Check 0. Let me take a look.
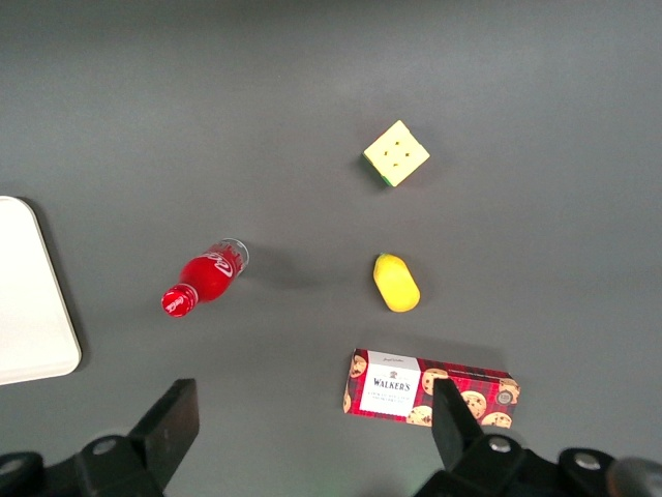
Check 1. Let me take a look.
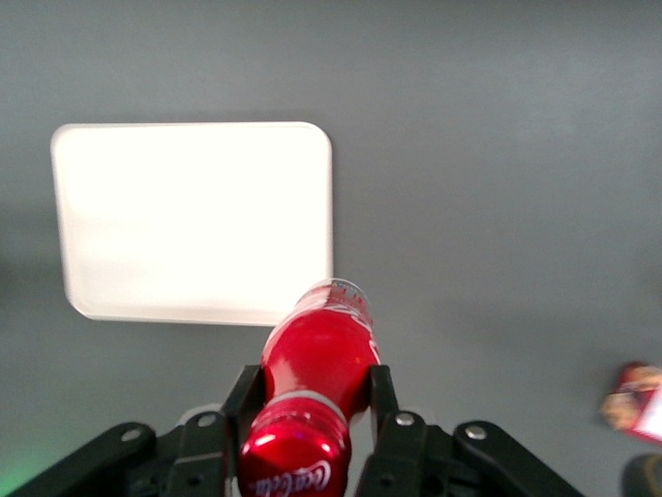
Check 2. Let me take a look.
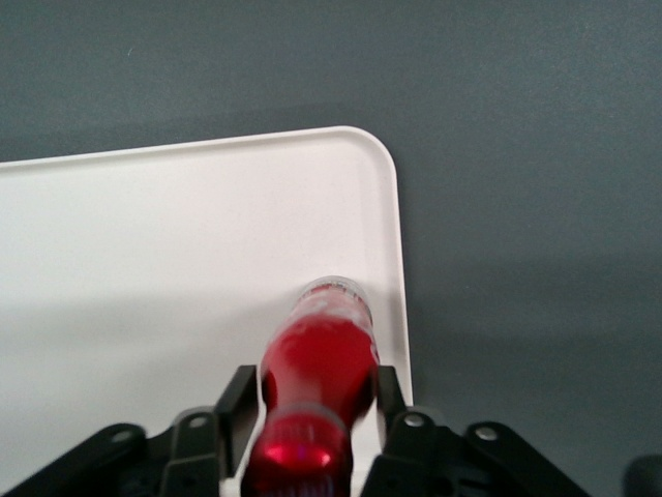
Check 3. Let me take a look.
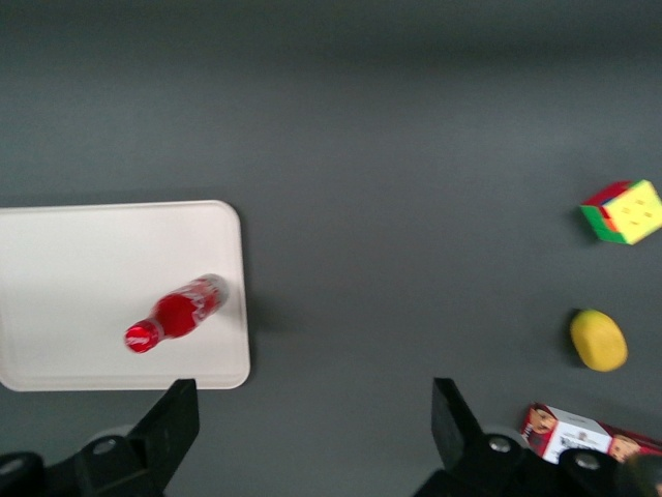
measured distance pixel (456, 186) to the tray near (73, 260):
21.1 inches
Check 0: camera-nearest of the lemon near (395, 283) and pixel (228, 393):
the lemon near (395, 283)
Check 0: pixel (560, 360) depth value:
23.2 inches
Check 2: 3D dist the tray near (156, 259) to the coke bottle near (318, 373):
7.2 inches
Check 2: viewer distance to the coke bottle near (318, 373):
5.7 inches
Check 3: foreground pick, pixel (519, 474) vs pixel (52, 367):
pixel (519, 474)
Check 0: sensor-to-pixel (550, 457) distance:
24.6 inches
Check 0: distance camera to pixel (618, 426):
24.2 inches
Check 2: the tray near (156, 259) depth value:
10.9 inches
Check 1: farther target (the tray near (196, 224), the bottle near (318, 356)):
the tray
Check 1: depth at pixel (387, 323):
21.1 inches
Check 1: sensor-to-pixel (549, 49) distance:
18.4 inches
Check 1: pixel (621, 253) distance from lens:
19.5 inches
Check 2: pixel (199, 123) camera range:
10.5 inches
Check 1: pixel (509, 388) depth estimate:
21.0 inches
